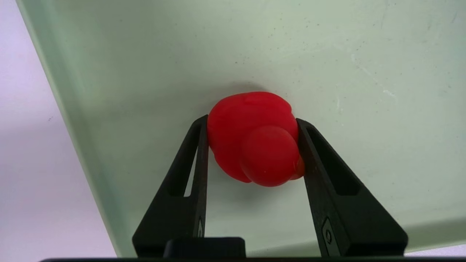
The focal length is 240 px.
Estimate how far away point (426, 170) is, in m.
0.14
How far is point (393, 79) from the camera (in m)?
0.12
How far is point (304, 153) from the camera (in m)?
0.11
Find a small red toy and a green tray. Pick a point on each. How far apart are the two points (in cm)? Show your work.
Small red toy: at (255, 138), depth ~ 10.7 cm
Green tray: at (327, 54), depth ~ 12.1 cm
Offset across the image ~ 5.8 cm
Depth offset = 12.1 - 10.7 = 1.4 cm
Straight-line distance = sqrt(offset across the image**2 + depth offset**2) = sqrt(5.8**2 + 1.4**2) = 6.0 cm
